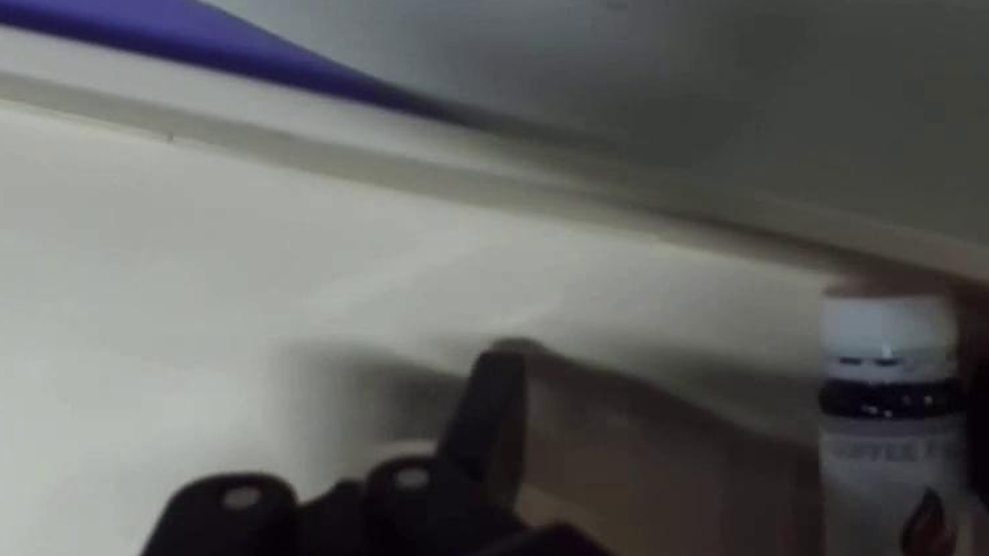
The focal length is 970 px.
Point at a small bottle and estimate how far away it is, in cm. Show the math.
Pixel: (890, 399)
Opposite edges: (820, 456), (964, 453)
Size in the image = sqrt((964 - 820)**2 + (456 - 453)**2) = 144 px
Physical size ~ 2.3 cm
Depth = focal length * physical size / size in the image = 970 * 2.3 / 144 = 15.5 cm
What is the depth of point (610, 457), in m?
0.166
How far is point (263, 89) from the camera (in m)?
0.142
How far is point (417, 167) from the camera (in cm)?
14.6
